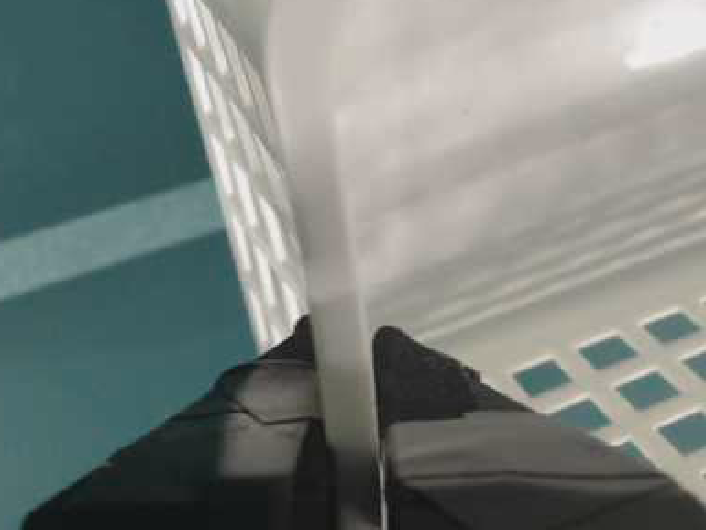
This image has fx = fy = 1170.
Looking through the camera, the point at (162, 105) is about 25.3 centimetres away.
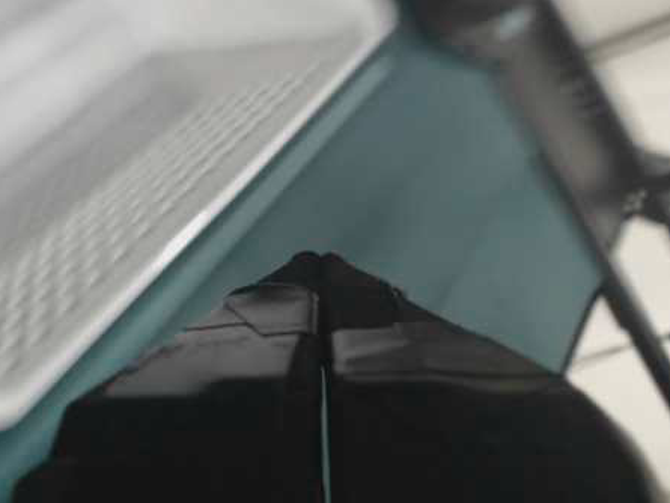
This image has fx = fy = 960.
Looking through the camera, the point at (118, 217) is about 40.4 centimetres away.
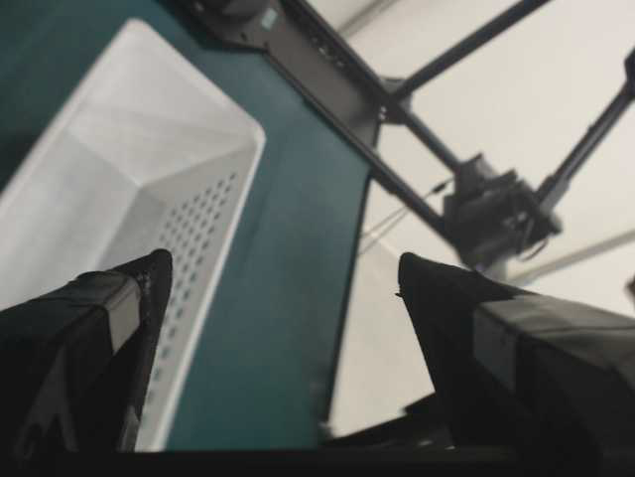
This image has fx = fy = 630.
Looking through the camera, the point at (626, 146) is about 161.6 centimetres away.
